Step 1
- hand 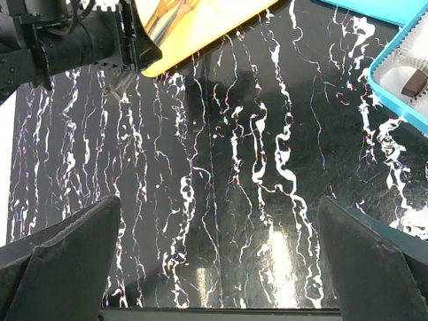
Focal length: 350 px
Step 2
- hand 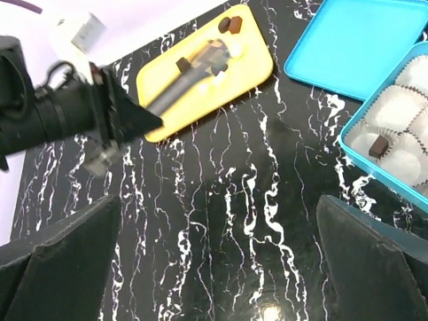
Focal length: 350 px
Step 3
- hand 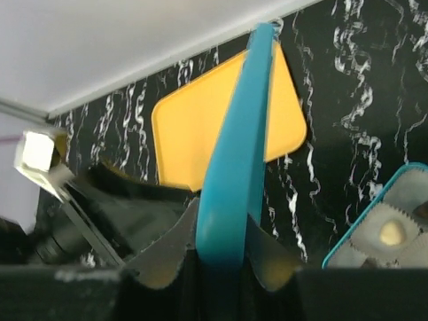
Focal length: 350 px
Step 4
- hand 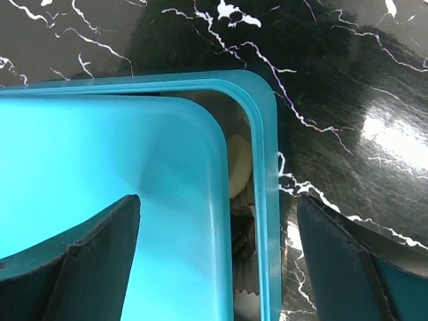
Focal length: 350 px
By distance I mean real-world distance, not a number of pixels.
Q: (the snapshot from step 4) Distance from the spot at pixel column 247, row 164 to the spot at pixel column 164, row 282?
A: 3.0 inches
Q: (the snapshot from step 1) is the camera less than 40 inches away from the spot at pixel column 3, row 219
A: yes
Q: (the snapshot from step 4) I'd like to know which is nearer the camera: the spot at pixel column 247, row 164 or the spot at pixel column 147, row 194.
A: the spot at pixel column 147, row 194
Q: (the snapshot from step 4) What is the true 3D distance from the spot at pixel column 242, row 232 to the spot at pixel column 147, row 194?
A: 2.8 inches
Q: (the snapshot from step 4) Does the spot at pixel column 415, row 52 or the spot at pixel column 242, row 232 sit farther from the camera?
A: the spot at pixel column 242, row 232
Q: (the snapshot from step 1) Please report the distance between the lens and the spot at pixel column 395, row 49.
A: 15.7 inches
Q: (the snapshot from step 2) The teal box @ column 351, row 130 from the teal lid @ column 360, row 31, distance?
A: 7.9 inches
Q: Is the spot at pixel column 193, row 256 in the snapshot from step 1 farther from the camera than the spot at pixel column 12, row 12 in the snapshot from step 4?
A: yes
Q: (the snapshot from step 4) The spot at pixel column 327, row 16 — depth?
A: 7.0 inches
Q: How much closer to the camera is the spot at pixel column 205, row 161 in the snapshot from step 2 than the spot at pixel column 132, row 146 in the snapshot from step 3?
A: 5.1 inches
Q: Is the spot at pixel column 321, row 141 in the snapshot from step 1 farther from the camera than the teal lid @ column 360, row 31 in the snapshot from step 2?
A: no
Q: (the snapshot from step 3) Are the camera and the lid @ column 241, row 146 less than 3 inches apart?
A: no
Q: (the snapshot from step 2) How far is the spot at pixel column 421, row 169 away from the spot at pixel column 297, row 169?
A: 6.9 inches
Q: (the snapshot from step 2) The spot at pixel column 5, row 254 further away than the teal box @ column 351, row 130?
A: no
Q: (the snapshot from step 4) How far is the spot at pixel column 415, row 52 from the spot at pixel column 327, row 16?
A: 1.9 inches
